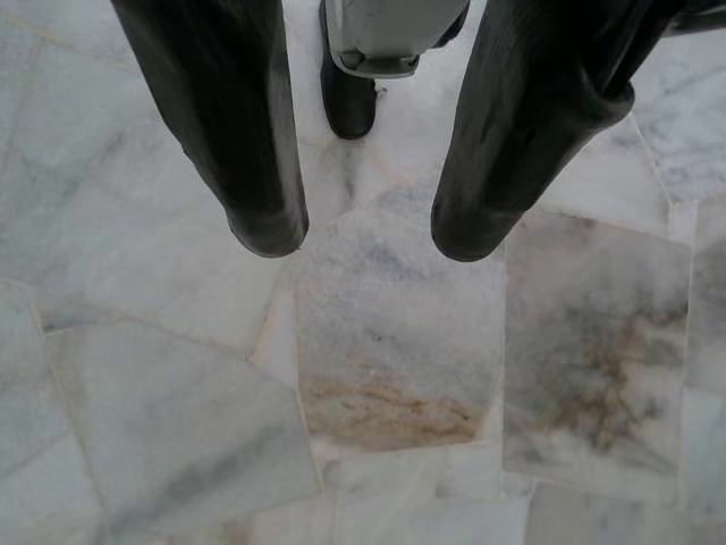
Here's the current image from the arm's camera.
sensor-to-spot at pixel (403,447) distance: 70 cm
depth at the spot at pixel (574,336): 71 cm
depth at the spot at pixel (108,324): 63 cm
